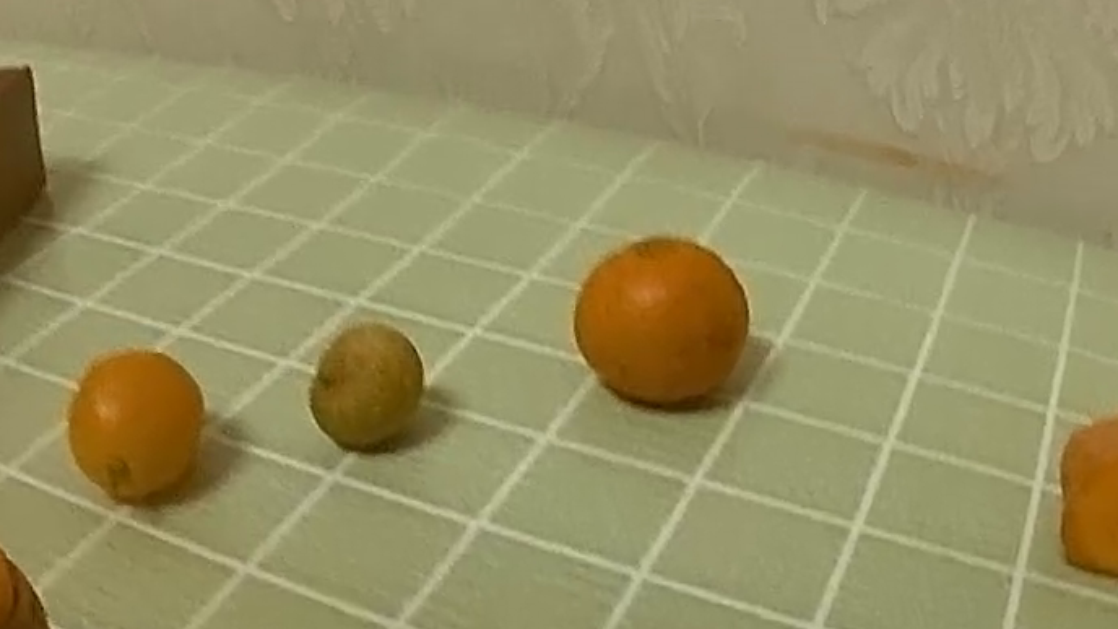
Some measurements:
the orange at (660, 314) camera distance ... 28.6 cm
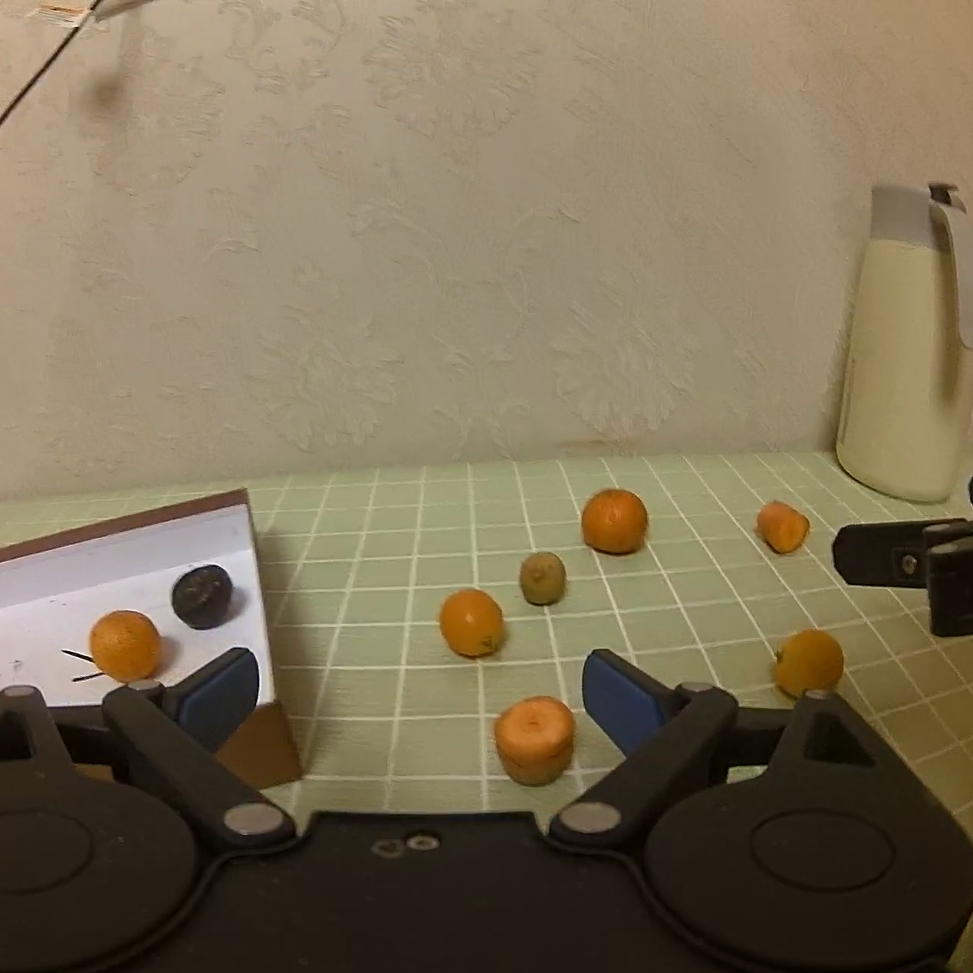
the brown box at (5, 610) camera distance ... 33.0 cm
